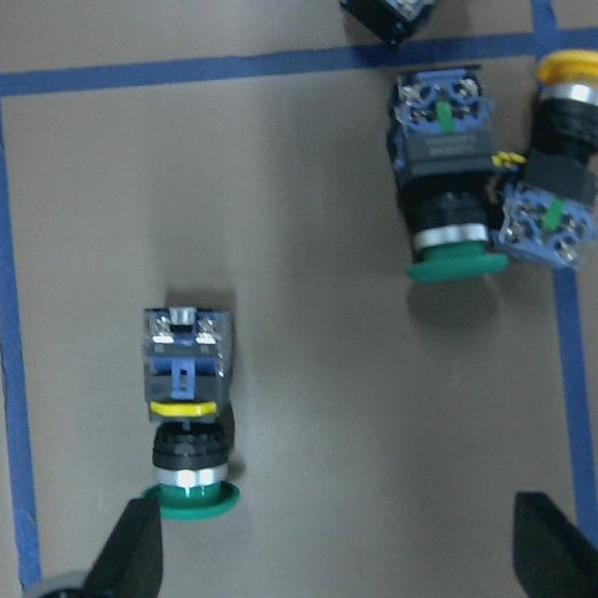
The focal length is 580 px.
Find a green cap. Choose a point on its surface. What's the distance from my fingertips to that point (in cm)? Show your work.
Where the fingertips would meet: pixel (332, 508), depth ≈ 16.0 cm
Green cap: pixel (454, 261), depth ≈ 22.4 cm
Ahead = object depth - fingertip depth = 22.4 - 16.0 = 6.4 cm
Right of the fingertips ≈ 5.2 cm
Down from the fingertips ≈ -7.3 cm
Total distance = sqrt(ahead^2 + right^2 + down^2) = sqrt(6.4^2 + 5.2^2 + (-7.3)^2) = 11.0 cm
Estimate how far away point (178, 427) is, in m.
0.233
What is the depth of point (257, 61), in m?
0.247
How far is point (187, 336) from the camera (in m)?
0.234
